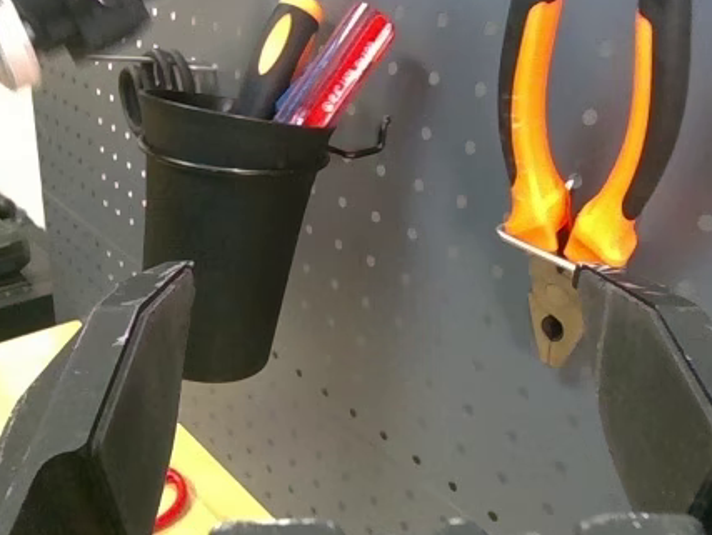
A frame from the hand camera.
Tell me the distance from the viewpoint to the black cup located at (220,245).

approximately 27.1 centimeters

Which of these two is further from the camera: the slim screwdriver located at (277,49), pixel (104,167)?

pixel (104,167)

How distant is the black cup located at (220,245) from the slim screwdriver located at (277,49)?

approximately 10.0 centimeters

Tell me how far it is between pixel (674,120) and pixel (104,167).

approximately 46.8 centimeters

